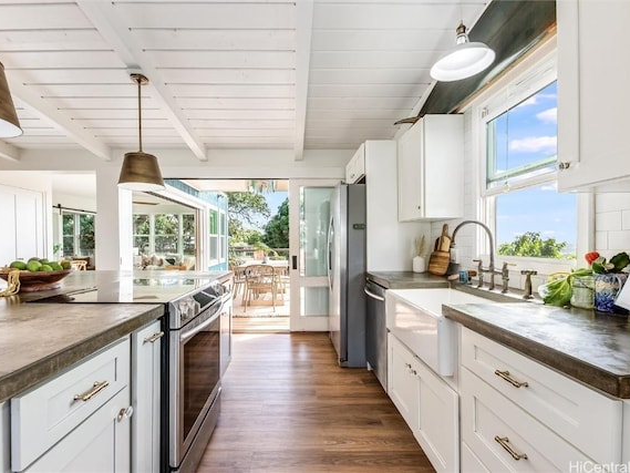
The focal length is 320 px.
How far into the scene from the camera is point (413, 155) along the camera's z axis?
2.63 metres

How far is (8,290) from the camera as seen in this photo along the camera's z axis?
52.9 inches

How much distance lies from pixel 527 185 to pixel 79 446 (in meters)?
2.25

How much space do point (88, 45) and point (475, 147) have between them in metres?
2.77

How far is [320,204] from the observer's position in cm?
400

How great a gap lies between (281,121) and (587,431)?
3087 mm

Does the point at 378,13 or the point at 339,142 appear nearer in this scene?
the point at 378,13

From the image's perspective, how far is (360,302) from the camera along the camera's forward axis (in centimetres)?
296

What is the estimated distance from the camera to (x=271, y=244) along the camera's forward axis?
11.5 m

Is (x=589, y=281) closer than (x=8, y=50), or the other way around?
(x=589, y=281)

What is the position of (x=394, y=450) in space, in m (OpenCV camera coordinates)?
(0.44, 1.20, 1.79)

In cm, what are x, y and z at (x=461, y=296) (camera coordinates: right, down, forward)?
(91, 37, 202)

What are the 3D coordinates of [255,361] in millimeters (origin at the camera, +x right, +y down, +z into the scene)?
(-582, 1207, 3040)

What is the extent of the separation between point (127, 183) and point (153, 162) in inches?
9.0

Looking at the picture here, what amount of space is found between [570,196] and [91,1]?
260 centimetres

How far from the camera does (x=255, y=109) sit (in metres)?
2.94

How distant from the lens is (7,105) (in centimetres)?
105

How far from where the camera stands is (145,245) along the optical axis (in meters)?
8.37

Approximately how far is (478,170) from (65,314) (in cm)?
249

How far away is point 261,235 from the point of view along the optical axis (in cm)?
1156

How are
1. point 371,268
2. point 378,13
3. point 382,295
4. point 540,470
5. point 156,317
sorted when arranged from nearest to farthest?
point 540,470 → point 156,317 → point 378,13 → point 382,295 → point 371,268

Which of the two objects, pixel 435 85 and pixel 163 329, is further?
pixel 435 85

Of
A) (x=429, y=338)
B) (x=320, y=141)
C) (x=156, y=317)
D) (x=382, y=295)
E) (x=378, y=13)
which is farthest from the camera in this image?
(x=320, y=141)
